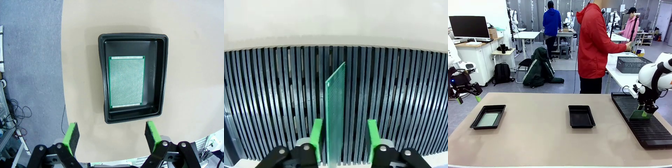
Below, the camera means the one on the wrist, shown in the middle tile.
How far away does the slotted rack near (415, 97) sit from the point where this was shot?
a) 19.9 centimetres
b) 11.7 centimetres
a

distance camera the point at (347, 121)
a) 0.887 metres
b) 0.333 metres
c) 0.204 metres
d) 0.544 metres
c

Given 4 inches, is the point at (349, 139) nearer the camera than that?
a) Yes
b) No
b

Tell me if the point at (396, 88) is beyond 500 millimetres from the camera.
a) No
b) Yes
a

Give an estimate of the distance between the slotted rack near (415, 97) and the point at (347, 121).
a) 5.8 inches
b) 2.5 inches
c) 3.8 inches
c

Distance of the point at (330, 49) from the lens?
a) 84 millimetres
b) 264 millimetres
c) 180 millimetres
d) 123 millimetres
c

